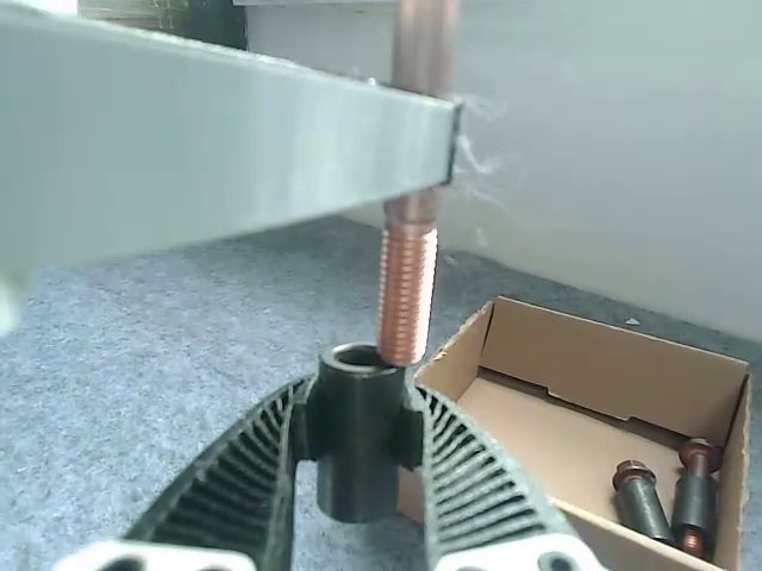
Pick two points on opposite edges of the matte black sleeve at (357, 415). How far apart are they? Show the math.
Real size ~ 3.8 cm
Edges: (357, 344), (357, 522)
Size in the image = 522 - 344 = 178 px
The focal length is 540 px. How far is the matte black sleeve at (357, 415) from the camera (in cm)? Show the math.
Distance from the camera = focal length * real size / size in the image = 540 * 3.8 / 178 = 11.5 cm
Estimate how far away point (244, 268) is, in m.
0.545
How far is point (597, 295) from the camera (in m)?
0.487
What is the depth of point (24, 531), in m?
0.261
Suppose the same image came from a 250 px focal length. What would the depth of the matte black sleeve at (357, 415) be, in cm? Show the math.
Distance from the camera = focal length * real size / size in the image = 250 * 3.8 / 178 = 5.3 cm
